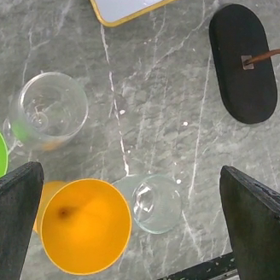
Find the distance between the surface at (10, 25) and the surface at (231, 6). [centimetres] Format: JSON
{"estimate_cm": 37.9}
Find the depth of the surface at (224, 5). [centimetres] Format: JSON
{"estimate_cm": 61.0}
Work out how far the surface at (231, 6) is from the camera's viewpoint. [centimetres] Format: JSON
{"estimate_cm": 59.1}
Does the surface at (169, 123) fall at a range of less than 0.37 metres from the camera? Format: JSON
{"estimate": false}
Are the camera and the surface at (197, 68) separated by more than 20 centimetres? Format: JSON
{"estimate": true}
